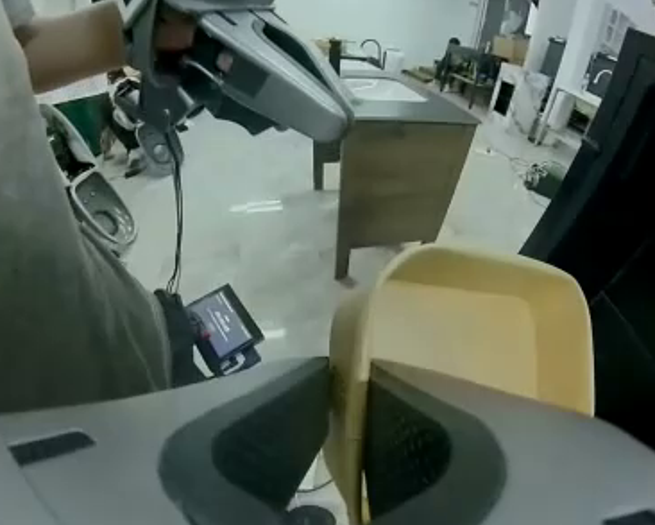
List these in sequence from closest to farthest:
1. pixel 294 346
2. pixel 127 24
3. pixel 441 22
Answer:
1. pixel 127 24
2. pixel 294 346
3. pixel 441 22

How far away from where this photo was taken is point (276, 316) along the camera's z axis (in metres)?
1.16

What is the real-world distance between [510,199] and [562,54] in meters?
2.48

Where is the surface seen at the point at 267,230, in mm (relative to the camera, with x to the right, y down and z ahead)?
(-341, -178, 1522)

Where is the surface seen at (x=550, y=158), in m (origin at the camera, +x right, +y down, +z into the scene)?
(2.500, -1.106, 2.339)

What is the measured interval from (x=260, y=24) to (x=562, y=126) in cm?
394.4

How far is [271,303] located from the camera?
1.21m

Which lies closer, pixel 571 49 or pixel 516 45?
pixel 571 49

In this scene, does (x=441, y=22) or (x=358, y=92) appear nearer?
(x=358, y=92)

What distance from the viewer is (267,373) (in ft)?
0.32

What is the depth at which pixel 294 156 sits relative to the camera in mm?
2117

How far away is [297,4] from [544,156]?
4.22 meters

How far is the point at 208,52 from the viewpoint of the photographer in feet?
0.41

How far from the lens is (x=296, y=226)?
154.4cm

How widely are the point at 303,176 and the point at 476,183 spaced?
1.36 m

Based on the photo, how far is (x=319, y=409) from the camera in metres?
0.11

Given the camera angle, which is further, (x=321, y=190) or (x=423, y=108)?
(x=321, y=190)

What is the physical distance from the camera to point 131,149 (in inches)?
82.63

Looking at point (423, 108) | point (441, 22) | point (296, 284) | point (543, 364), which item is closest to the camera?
point (543, 364)

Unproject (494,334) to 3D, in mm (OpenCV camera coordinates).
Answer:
(97, 44, 143)

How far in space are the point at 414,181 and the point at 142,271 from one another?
1.39 metres

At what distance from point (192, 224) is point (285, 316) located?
0.86 meters

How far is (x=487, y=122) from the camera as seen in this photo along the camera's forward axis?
293.1 centimetres
